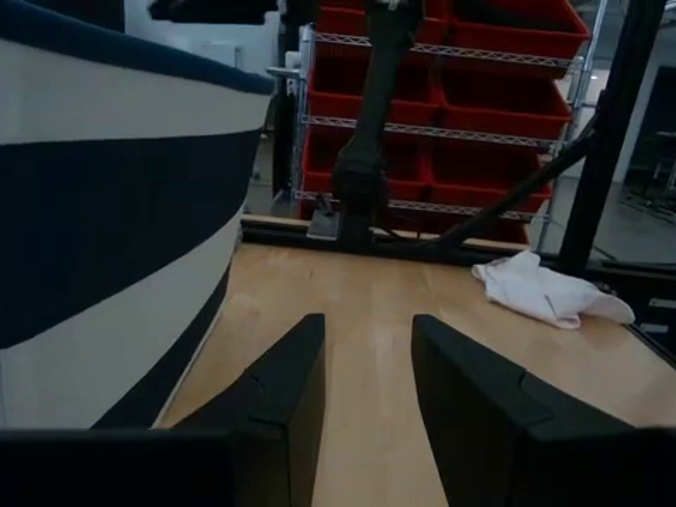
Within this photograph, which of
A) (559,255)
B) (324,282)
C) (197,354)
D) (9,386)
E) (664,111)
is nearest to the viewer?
(9,386)

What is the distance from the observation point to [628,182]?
4.744 metres

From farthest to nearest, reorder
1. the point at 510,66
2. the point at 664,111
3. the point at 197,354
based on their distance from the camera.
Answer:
the point at 664,111 > the point at 510,66 > the point at 197,354

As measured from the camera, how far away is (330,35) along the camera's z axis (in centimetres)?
203.9

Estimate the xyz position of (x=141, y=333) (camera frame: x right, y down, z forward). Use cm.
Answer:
(-10.0, 4.0, 22.8)

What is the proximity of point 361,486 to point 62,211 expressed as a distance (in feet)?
0.827

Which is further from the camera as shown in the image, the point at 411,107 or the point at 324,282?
the point at 411,107

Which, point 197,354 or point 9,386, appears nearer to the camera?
point 9,386

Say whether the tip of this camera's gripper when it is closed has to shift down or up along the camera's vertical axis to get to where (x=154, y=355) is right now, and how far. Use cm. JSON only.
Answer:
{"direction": "down", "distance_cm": 3.8}

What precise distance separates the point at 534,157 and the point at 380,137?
69.53 inches

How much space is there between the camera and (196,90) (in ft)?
0.632

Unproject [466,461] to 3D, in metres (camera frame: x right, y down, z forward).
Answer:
(0.022, 0.035, 0.076)

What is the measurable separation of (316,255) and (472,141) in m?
1.707

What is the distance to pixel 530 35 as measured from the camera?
75.65 inches

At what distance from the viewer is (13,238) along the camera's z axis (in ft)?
0.431

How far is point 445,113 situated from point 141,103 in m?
2.155

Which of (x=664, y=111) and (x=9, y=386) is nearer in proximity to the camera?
(x=9, y=386)

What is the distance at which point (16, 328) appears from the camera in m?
0.143

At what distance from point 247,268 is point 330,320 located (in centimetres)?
18.0

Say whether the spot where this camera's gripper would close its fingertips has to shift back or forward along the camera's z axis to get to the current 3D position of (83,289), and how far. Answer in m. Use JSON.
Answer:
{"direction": "forward", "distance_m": 0.057}

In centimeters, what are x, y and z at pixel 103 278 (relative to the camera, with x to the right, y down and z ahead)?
(-9.2, 1.0, 17.7)

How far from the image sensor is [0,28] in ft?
0.358

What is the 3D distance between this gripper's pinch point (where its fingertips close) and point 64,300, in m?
0.115

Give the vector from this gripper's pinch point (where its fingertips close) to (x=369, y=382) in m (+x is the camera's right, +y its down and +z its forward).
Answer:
(0.020, 0.097, 0.305)

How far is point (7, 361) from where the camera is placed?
0.475ft

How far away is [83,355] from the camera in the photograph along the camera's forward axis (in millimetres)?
179

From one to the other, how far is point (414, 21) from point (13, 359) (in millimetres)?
717
